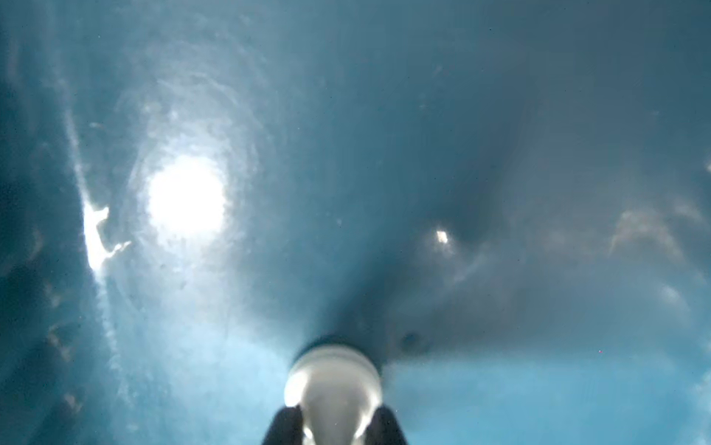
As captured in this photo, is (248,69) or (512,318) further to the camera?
(512,318)

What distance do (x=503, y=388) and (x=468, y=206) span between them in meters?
0.044

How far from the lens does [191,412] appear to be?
116 millimetres

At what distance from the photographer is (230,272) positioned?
0.320ft

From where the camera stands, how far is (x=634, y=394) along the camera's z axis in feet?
0.380

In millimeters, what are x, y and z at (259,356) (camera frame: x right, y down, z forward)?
(-21, 26, 109)

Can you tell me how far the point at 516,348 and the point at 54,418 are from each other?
9.3 centimetres

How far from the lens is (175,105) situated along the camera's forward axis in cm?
8.0

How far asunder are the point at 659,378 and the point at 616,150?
54 millimetres

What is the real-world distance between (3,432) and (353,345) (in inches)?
2.49

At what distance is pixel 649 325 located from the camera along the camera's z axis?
106mm

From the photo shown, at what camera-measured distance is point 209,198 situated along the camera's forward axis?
0.089 m

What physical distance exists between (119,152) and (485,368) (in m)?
0.084

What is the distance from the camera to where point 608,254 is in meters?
0.097

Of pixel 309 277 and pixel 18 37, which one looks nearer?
pixel 18 37

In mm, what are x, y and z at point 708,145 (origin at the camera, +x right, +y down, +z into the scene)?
(60, -13, 86)

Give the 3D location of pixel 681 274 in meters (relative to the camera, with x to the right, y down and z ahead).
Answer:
(0.062, 0.009, 0.100)

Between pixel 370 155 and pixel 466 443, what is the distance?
7.3 centimetres

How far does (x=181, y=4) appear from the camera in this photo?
0.072 meters

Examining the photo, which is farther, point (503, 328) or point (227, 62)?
point (503, 328)

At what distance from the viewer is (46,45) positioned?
0.073 metres
